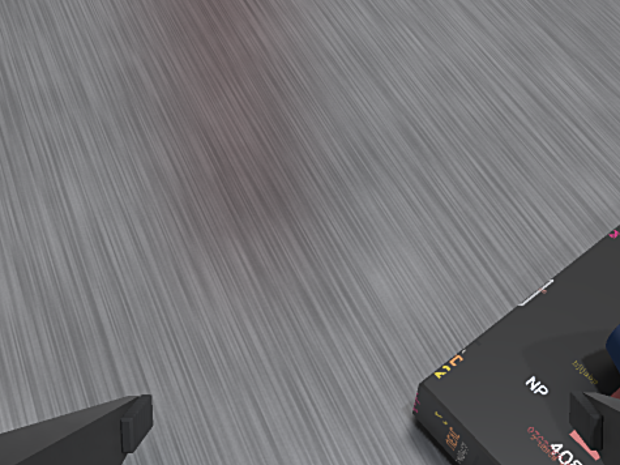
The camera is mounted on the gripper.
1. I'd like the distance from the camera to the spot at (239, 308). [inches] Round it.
The spot at (239, 308) sits about 10 in away.
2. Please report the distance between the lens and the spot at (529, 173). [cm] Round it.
It's roughly 28 cm from the lens.
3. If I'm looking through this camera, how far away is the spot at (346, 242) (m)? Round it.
It's roughly 0.26 m from the lens.
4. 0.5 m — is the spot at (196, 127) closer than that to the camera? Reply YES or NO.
YES
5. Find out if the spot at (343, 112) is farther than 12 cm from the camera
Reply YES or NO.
YES
